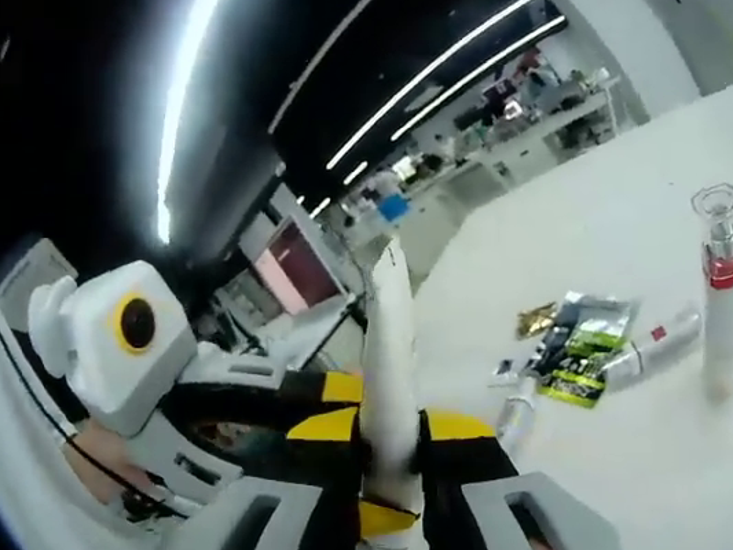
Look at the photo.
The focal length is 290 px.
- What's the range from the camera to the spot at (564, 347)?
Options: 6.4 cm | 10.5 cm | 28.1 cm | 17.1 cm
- 28.1 cm
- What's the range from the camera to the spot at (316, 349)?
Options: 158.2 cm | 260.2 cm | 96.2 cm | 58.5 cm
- 58.5 cm
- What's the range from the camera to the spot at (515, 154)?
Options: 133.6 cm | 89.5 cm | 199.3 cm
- 199.3 cm
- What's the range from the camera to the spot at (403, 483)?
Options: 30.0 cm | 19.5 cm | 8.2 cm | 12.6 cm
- 8.2 cm
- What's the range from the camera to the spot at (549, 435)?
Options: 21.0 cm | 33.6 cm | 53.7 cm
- 21.0 cm
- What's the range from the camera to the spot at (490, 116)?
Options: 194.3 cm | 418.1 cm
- 418.1 cm
